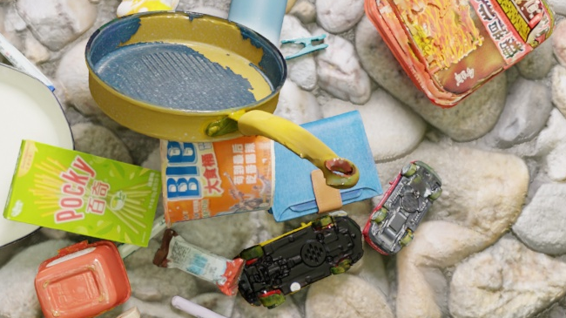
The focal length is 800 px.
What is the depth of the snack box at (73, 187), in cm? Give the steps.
Opposite edges: (12, 178), (155, 210)
Actual span ~ 15.5 cm
Span in pixels = sqrt((155 - 12)**2 + (210 - 178)**2) = 147 px
Distance from the camera = focal length * actual span / span in pixels = 800 * 15.5 / 147 = 84.4 cm
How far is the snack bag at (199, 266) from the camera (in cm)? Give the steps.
Opposite edges: (160, 246), (239, 279)
Actual span ~ 9.5 cm
Span in pixels = sqrt((239 - 160)**2 + (279 - 246)**2) = 86 px
Distance from the camera = focal length * actual span / span in pixels = 800 * 9.5 / 86 = 88.4 cm
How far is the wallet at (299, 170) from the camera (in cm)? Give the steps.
Opposite edges: (270, 209), (379, 180)
Actual span ~ 12.9 cm
Span in pixels = sqrt((379 - 270)**2 + (209 - 180)**2) = 113 px
Distance from the camera = focal length * actual span / span in pixels = 800 * 12.9 / 113 = 91.3 cm
